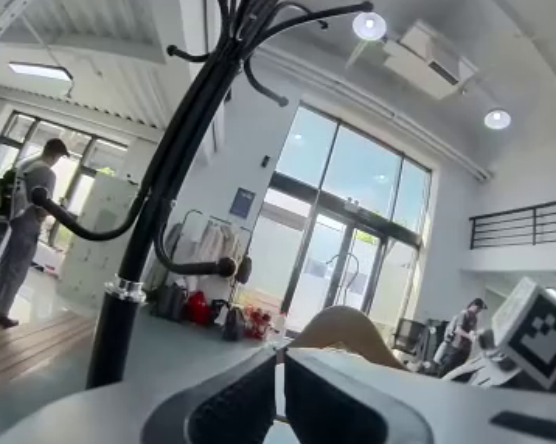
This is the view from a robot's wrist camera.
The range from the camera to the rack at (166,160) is 0.27 m.
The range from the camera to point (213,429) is 0.06 m.
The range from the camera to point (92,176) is 3.33 m.
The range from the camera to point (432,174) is 4.89 m.
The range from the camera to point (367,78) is 4.05 m.
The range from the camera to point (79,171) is 3.29 m.
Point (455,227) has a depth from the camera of 4.59 m.
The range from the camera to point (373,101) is 4.06 m.
